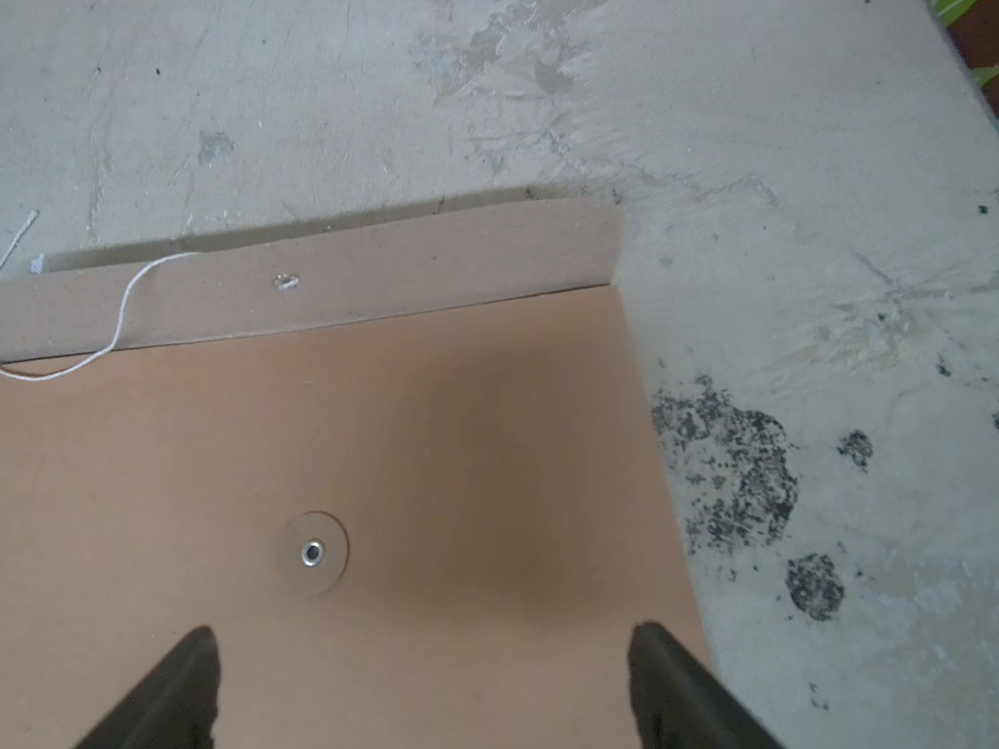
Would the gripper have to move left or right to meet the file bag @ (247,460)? left
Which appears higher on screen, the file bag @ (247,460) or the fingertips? the file bag @ (247,460)
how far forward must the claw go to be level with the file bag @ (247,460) about 0.09 meters
